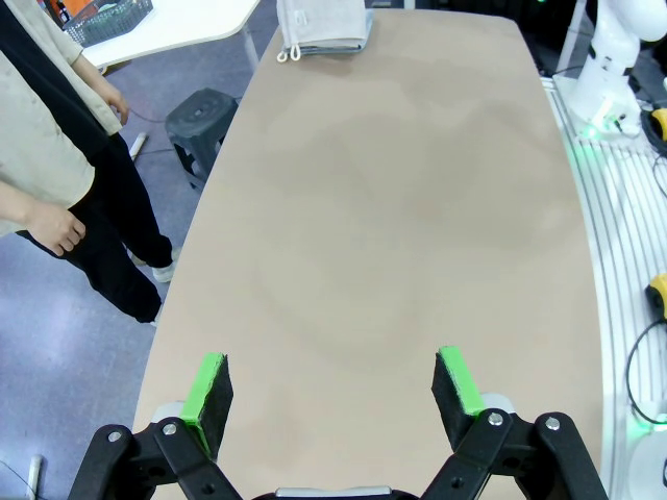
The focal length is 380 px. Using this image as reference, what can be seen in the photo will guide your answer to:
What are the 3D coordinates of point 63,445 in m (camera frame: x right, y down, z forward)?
(-1.224, 0.852, 1.253)

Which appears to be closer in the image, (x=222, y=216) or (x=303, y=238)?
(x=303, y=238)

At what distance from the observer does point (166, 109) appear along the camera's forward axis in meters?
2.144

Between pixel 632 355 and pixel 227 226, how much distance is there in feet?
2.335

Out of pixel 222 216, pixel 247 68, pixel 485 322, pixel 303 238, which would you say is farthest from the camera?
pixel 247 68

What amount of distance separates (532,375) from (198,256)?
477mm

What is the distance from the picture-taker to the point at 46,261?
172.7 cm

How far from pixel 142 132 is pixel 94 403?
159.3 cm

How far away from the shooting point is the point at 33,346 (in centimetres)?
149.7

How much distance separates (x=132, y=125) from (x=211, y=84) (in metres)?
0.580

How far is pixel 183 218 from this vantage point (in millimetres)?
1713

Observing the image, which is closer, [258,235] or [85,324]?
[258,235]

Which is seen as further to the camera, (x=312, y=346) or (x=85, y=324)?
(x=85, y=324)

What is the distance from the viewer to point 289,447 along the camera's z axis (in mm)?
395

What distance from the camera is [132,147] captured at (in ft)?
6.479

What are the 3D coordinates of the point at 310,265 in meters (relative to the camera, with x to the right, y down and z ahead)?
(-0.029, 0.010, 0.500)

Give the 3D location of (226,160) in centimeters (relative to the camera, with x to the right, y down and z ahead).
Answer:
(-18.0, -16.5, 61.4)

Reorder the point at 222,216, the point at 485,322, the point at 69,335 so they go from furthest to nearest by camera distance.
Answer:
the point at 69,335 > the point at 222,216 > the point at 485,322

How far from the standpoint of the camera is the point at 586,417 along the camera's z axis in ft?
1.171

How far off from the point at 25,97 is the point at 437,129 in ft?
2.653

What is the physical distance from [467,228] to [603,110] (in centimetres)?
56.3

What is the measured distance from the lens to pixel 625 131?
0.664 m

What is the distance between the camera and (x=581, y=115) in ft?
2.368
